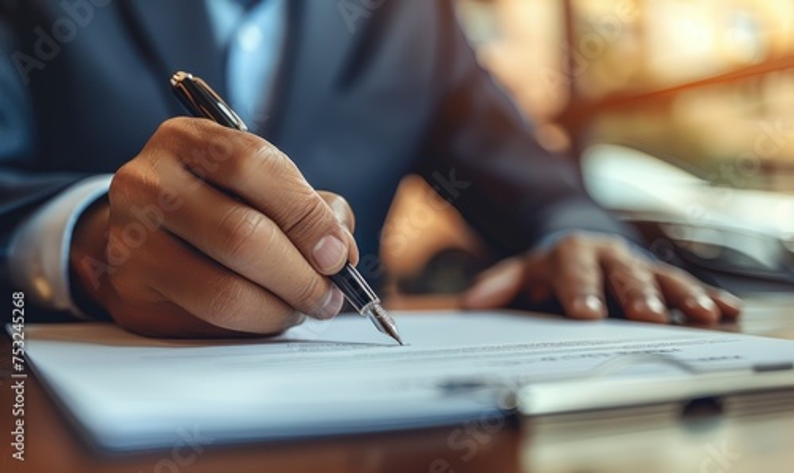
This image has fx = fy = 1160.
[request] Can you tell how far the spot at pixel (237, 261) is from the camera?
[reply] Maybe 41.4 centimetres.
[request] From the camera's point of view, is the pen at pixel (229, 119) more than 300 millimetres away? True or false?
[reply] true
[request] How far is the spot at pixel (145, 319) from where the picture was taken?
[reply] It's about 45.0 centimetres away.
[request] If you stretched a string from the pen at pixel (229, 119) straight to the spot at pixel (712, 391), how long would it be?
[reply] 20.1 centimetres or so.
